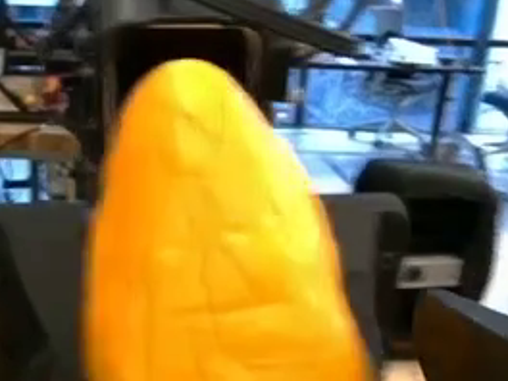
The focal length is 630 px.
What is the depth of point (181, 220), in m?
0.100
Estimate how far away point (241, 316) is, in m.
0.095
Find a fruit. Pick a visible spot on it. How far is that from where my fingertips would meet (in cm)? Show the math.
Where the fingertips would meet: at (223, 327), depth ~ 10.9 cm
Fruit: at (224, 339), depth ~ 9.4 cm
Forward = object depth - fingertip depth = 9.4 - 10.9 = -1.5 cm
Right of the fingertips ~ -0.1 cm
Down from the fingertips ~ -0.1 cm
Straight-line distance = sqrt(forward**2 + right**2 + down**2) = sqrt((-1.5)**2 + (-0.1)**2 + (-0.1)**2) = 1.5 cm
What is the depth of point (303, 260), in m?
0.097
